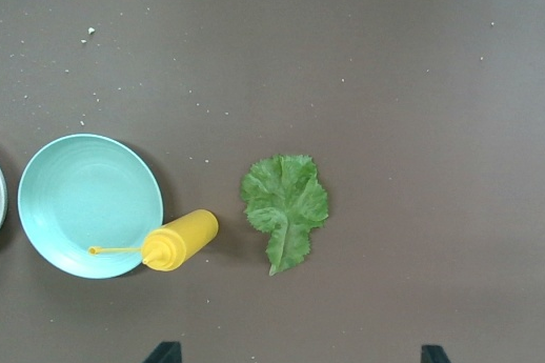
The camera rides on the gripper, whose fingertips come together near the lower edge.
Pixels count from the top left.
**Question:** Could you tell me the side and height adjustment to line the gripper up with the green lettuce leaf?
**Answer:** Left 52 millimeters, up 30 millimeters.

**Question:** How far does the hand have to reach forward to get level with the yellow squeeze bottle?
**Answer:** Approx. 267 millimeters.

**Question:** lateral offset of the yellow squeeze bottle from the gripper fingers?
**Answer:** Left 156 millimeters.

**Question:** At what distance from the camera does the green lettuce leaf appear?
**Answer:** Approx. 556 millimeters.

